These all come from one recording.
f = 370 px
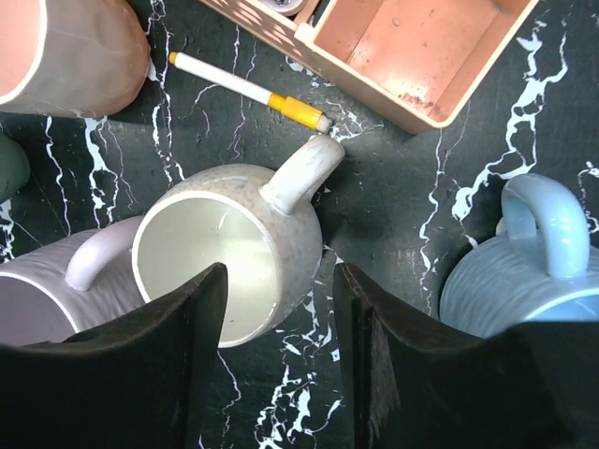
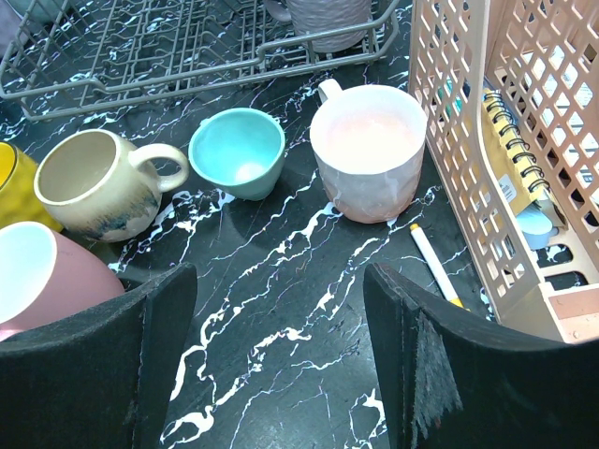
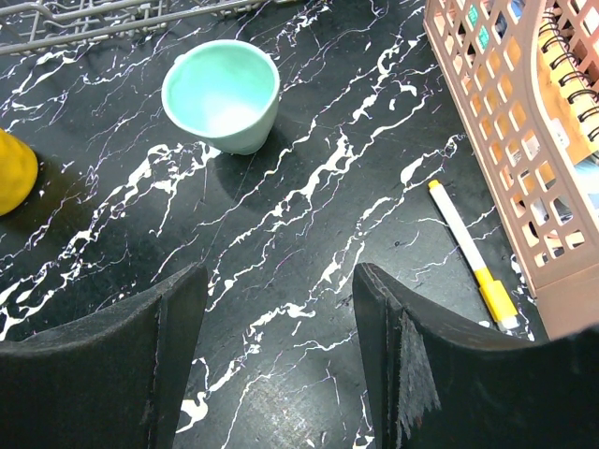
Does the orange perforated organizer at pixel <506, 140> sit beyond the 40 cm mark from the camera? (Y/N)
N.
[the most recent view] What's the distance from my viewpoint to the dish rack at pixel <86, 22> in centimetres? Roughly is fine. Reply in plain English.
Roughly 40 cm from the viewpoint.
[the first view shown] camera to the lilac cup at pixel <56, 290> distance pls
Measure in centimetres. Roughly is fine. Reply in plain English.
20 cm.
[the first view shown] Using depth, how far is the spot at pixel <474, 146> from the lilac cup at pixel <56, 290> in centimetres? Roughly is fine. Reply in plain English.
About 25 cm.
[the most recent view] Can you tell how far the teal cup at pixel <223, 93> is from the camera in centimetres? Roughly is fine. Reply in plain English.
That's 32 cm.
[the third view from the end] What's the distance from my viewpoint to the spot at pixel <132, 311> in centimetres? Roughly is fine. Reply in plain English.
Estimated at 9 cm.
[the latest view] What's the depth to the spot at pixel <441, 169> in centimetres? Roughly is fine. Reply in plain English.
Close to 28 cm.
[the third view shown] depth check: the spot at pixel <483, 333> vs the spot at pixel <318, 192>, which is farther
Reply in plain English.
The spot at pixel <318, 192> is the farther one.
